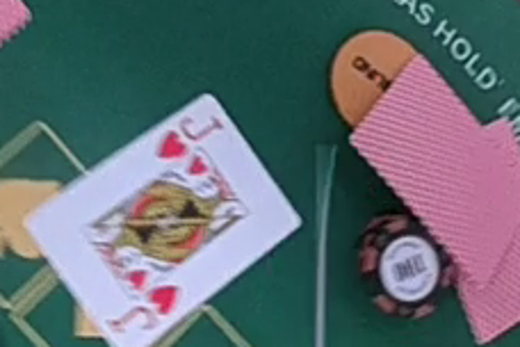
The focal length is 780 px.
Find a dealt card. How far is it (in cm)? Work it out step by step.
Location: (156, 231)
Opposite edges: (73, 292), (256, 159)
Size in pixels = sqrt((256 - 73)^2 + (292 - 159)^2) = 226 px
Physical size: about 8.7 cm
Depth = focal length * physical size / size in pixels = 780 * 8.7 / 226 = 30.0 cm
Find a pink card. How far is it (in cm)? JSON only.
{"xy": [418, 135], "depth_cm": 32.4}
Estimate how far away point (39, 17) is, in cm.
27.6
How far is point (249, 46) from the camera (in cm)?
30.9
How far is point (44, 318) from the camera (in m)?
0.262
